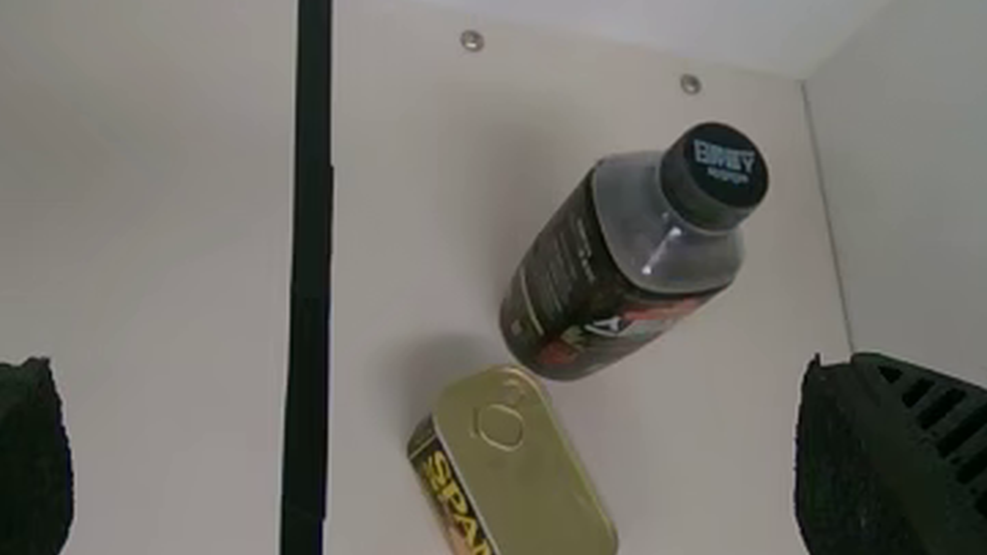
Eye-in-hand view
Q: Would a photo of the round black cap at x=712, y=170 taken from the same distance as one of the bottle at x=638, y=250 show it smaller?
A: yes
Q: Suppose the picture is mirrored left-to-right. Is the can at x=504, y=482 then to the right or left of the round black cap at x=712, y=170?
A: right
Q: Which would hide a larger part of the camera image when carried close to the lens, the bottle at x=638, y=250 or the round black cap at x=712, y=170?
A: the bottle
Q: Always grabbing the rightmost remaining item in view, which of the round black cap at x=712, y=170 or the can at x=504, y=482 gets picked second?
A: the can
